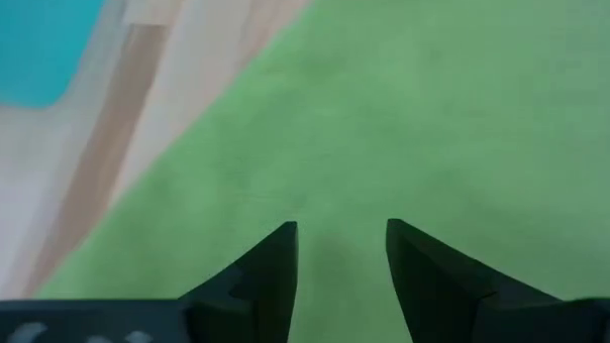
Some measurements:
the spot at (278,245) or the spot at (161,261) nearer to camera the spot at (278,245)
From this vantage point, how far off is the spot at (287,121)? 143 millimetres
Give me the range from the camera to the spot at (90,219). 161 millimetres
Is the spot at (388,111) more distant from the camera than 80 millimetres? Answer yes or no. yes
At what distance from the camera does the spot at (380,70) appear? 150 millimetres
